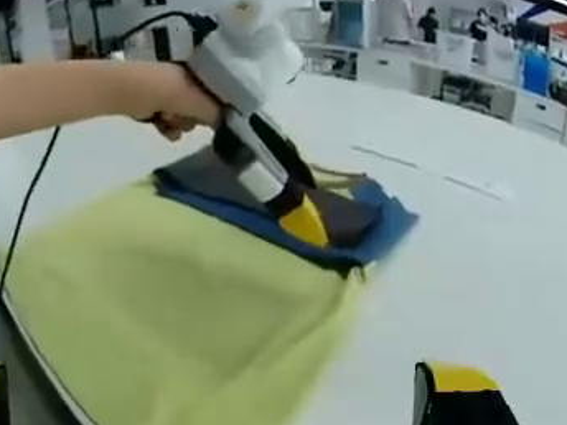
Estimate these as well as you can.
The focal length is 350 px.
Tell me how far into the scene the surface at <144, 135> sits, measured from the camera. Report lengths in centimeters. Roughly 64.5 cm from the viewpoint.
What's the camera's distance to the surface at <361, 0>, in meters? Somewhere near 2.056 m.
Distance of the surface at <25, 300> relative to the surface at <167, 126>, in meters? It comes to 0.216 m.
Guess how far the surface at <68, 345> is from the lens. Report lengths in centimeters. About 22.7 cm.
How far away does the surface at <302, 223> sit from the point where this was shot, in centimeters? I'd estimate 25.6 cm.
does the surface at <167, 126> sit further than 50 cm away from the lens No
